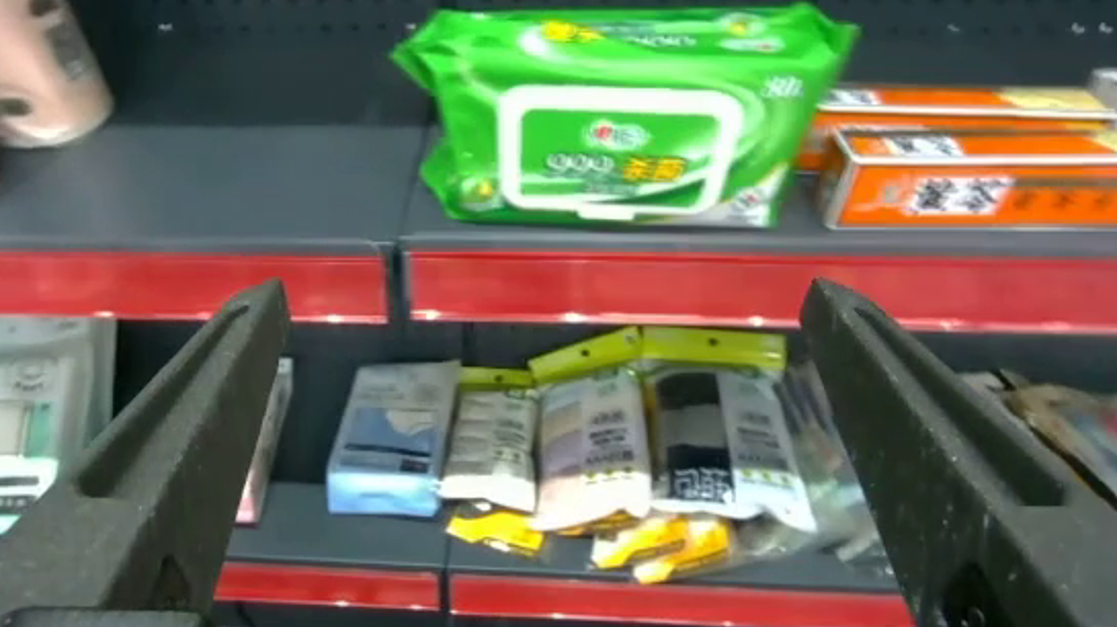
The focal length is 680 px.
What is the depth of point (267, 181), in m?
0.43
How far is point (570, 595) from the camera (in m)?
0.66
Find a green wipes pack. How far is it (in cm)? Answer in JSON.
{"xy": [626, 113], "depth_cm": 31.9}
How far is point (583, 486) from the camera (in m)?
0.66
